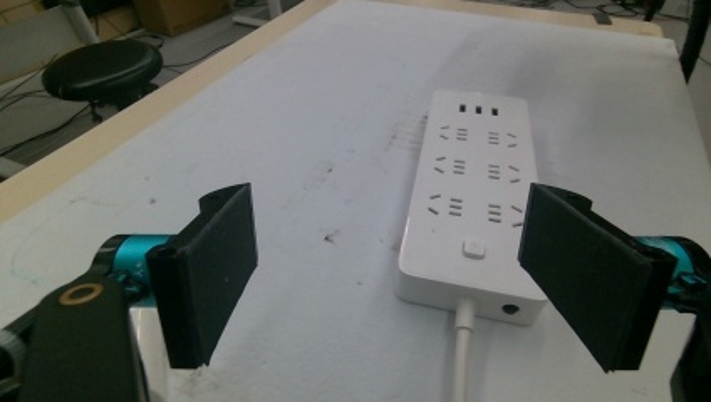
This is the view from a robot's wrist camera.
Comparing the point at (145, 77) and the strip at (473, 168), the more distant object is the point at (145, 77).
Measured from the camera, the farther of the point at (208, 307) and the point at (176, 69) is the point at (176, 69).
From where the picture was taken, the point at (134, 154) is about 13.6 inches away.
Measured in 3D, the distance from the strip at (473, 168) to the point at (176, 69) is 87.6 inches.
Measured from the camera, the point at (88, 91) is 39.2 inches away.
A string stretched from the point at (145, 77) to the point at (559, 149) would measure 45.0 inches.
